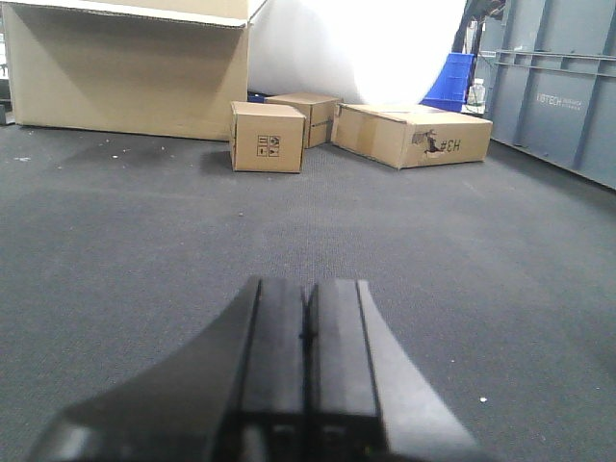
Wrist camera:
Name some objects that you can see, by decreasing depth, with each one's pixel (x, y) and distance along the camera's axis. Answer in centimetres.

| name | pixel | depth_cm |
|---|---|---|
| blue plastic crate | [448, 92] | 155.9 |
| large white plastic bag | [357, 51] | 102.5 |
| small brown cardboard box | [319, 110] | 99.0 |
| gray plastic crate | [560, 110] | 98.3 |
| gray plastic crate | [579, 27] | 93.0 |
| large cardboard box | [162, 67] | 92.9 |
| large cardboard box | [414, 136] | 88.0 |
| small brown cardboard box | [264, 137] | 77.0 |

